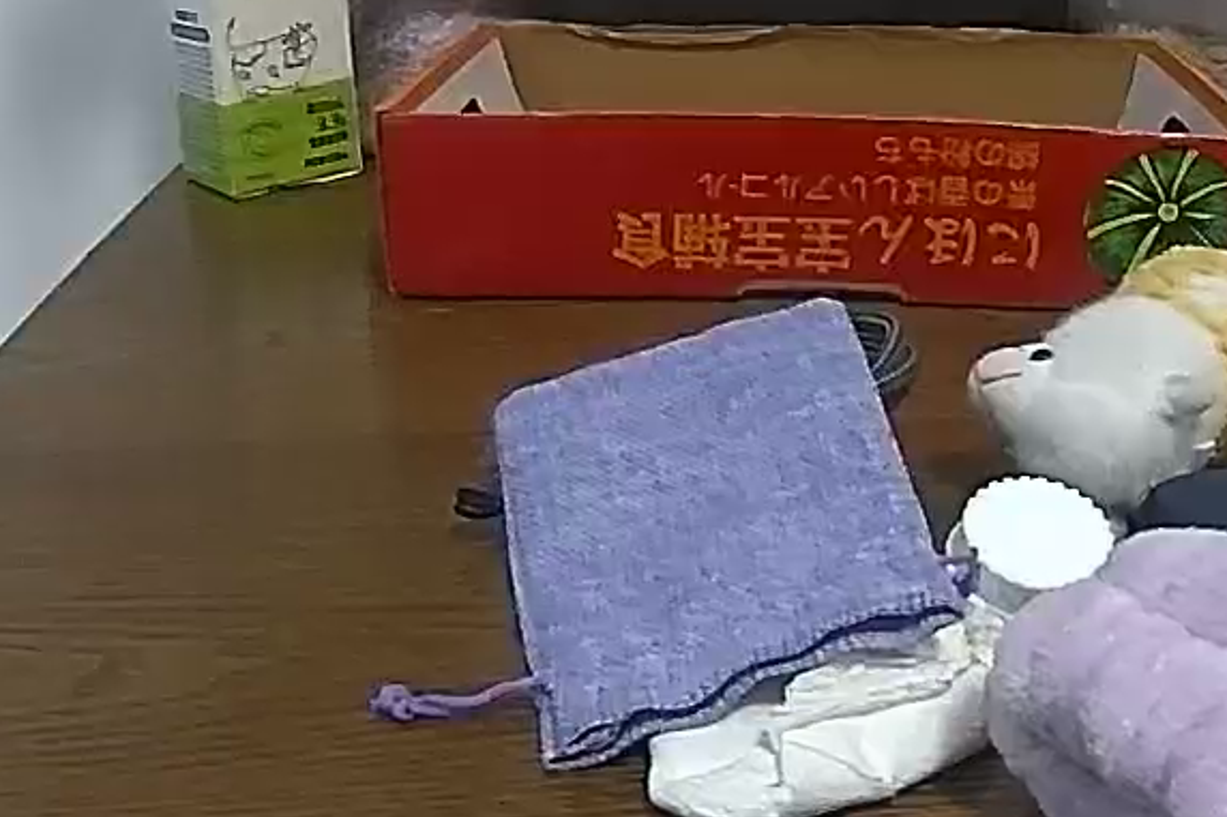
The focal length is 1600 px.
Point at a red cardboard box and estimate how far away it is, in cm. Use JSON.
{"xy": [548, 153], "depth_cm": 54.4}
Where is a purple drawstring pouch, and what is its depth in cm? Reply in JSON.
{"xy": [715, 511], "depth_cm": 37.2}
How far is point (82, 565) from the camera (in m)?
0.39
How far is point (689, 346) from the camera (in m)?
0.41
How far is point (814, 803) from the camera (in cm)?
29.9
